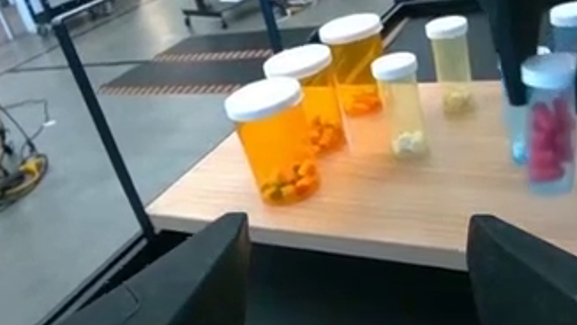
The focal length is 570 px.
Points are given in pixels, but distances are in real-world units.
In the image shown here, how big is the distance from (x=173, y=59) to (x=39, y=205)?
119.2cm

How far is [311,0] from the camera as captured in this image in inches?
120.21

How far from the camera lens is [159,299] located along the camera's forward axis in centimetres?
7.2

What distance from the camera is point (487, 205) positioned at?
0.295m

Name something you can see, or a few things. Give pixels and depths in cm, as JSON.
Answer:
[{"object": "pink bottle", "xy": [549, 128], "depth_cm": 25.2}]

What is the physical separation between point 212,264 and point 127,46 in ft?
11.759

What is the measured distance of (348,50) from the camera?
40.6cm

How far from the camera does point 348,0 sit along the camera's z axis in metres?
2.840

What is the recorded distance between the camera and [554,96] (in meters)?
0.241

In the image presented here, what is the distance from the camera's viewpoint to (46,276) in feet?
5.430

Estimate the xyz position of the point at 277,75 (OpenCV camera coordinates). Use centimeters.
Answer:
(-0.7, -5.7, 36.8)

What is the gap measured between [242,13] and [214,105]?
1.347 meters

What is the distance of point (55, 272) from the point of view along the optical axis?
5.437 ft

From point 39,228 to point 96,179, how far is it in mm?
281

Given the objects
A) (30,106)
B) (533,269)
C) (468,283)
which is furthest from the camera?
(30,106)

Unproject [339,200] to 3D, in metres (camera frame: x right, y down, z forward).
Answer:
(0.031, 0.022, 0.339)

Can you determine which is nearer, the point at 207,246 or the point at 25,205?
the point at 207,246

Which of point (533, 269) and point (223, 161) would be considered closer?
point (533, 269)
